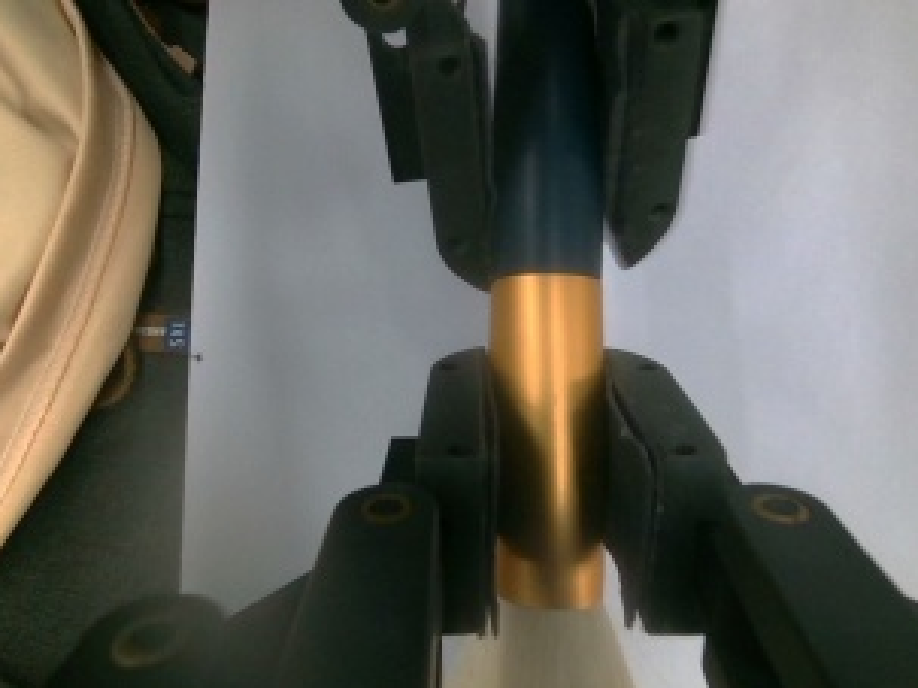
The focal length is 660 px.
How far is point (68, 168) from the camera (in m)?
0.21
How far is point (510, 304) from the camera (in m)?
0.08
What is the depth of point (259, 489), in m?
0.16
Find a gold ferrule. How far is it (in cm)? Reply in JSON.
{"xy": [543, 304], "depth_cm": 8.2}
